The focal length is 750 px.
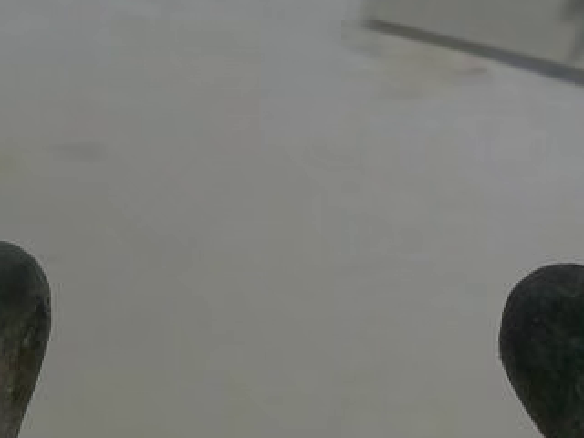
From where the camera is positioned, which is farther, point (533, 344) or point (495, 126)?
point (495, 126)

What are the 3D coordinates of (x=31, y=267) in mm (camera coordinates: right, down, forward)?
(-35, 7, 98)

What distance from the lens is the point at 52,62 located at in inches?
22.80

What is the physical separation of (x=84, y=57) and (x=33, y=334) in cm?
51.9

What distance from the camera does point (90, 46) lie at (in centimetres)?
57.4

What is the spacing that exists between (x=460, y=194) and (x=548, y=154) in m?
0.072

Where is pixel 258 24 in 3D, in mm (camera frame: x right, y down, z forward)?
(-25, -147, 565)

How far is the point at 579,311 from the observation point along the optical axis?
0.092 meters

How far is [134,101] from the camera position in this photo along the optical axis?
0.588 m

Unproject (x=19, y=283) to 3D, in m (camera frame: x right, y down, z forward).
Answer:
(-0.034, 0.008, 0.092)

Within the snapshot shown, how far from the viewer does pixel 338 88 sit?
1.903 feet

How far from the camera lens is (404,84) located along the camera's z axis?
0.577m

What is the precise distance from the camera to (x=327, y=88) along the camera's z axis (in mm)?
580

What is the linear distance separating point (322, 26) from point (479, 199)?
0.612 ft

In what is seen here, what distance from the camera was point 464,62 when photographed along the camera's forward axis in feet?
1.868

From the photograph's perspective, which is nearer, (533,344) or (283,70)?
(533,344)

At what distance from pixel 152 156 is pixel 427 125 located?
22.1cm

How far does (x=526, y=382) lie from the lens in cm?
10.1

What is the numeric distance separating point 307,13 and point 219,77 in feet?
0.271

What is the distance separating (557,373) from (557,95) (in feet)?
1.709

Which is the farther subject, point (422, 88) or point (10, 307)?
point (422, 88)
